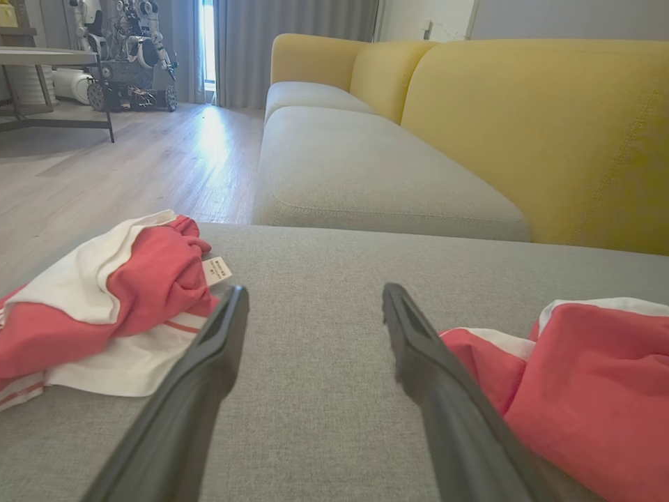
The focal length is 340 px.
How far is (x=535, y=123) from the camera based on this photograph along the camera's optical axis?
792 mm

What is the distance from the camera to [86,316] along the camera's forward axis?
20.0 cm

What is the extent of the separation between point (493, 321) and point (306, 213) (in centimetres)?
38.6

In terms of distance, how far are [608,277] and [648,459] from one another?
0.307m

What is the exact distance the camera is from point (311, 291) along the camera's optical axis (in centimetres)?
32.0

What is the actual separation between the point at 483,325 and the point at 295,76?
9.284ft

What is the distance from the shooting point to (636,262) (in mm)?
495

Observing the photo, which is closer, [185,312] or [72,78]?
[185,312]

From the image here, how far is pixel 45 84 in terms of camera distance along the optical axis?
2404 mm

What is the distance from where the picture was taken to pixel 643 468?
0.574ft

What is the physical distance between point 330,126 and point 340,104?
0.689 metres

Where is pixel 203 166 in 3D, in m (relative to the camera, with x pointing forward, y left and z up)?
(1.773, 0.687, 0.443)

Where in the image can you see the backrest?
(564,125)

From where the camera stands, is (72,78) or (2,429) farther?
(72,78)

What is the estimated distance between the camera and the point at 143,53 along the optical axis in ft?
9.178

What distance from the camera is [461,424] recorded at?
0.062 meters

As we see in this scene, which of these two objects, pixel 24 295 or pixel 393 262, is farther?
pixel 393 262

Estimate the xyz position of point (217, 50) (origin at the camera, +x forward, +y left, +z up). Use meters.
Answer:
(3.268, 1.131, 1.937)
